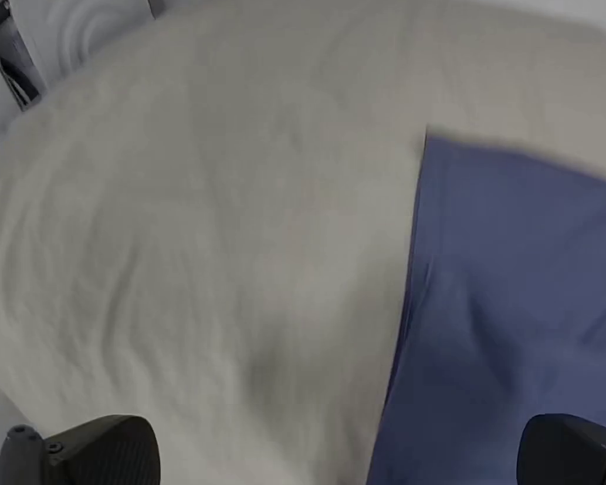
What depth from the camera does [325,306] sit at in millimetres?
225

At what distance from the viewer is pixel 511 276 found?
8.47 inches

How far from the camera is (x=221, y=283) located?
24.7 cm

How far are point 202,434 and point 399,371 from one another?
0.435ft

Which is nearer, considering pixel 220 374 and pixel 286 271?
pixel 220 374

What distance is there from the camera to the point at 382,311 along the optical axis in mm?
217

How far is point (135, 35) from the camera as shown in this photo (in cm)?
79.3

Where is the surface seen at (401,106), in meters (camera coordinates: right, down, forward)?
(0.110, -0.158, 0.353)

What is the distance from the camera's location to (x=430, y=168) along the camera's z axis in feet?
0.949

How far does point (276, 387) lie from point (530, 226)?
0.240 metres

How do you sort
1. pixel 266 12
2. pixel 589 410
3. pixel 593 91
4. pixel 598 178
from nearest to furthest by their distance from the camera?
pixel 589 410
pixel 598 178
pixel 593 91
pixel 266 12

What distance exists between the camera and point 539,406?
0.521ft

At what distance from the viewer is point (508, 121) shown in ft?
1.056

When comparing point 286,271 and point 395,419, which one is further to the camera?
point 286,271

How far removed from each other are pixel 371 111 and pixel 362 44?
216 millimetres

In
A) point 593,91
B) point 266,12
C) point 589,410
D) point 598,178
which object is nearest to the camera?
point 589,410

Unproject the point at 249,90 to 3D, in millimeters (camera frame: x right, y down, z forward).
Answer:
(-76, -204, 417)

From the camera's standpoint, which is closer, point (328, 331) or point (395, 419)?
point (395, 419)

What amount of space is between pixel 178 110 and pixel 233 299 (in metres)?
0.310

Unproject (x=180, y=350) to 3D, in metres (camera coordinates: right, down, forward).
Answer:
(-0.088, 0.075, 0.220)

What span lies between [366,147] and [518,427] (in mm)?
274

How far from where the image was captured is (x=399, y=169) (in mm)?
294

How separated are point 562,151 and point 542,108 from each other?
3.63 inches
